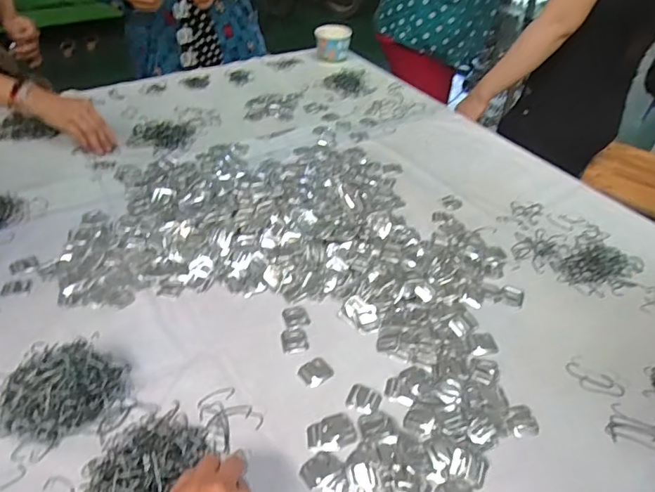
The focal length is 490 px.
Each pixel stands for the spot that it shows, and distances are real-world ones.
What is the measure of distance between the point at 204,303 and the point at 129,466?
242mm

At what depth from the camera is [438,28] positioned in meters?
1.401

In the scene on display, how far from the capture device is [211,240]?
724mm

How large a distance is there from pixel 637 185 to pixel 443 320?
0.914 m

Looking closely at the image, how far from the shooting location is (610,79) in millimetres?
1099

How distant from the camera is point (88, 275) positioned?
68.2cm

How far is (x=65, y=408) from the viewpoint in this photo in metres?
0.499

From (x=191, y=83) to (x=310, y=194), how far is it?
62.6cm

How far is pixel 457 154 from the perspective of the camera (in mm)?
992

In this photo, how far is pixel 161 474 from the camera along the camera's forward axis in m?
0.456

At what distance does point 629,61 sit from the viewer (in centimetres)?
107.7

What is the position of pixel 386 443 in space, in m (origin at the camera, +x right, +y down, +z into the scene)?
(0.060, 0.200, 0.496)

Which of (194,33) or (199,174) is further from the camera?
(194,33)

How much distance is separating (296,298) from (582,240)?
18.62 inches

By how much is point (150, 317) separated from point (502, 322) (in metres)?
0.461

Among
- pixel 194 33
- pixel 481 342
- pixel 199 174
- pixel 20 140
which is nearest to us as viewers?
pixel 481 342

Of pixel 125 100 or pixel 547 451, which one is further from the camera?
pixel 125 100

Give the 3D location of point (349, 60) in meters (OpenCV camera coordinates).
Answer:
(0.062, -0.521, 1.381)

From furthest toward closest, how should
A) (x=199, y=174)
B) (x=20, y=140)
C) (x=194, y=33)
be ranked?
(x=194, y=33) → (x=20, y=140) → (x=199, y=174)

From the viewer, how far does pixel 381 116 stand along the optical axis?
110.0 cm

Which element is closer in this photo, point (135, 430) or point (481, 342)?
point (135, 430)

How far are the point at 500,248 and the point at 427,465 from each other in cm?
38.7

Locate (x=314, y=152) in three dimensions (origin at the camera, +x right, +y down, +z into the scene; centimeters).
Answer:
(-2.6, -18.5, 96.9)
